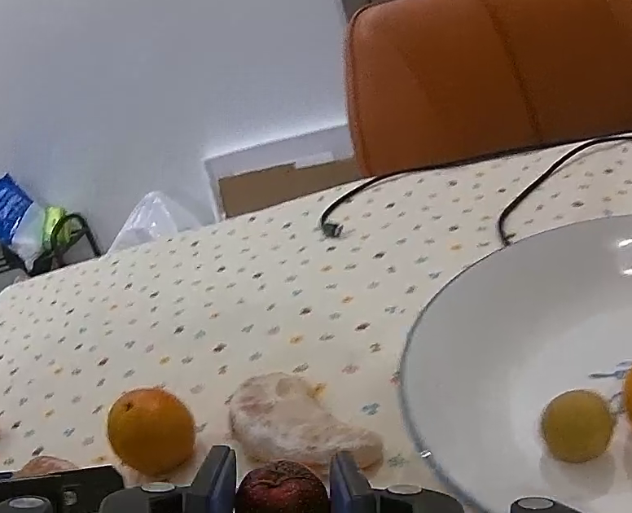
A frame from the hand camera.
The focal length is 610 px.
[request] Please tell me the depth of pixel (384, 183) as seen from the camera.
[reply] Roughly 52.4 centimeters.
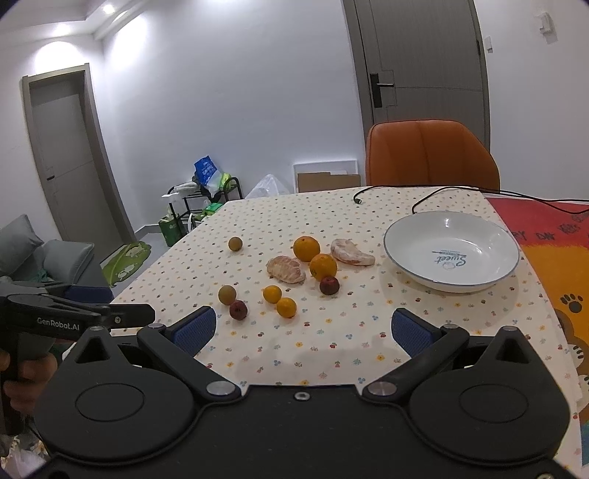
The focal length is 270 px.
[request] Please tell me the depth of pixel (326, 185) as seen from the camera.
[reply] Roughly 186.6 centimeters.
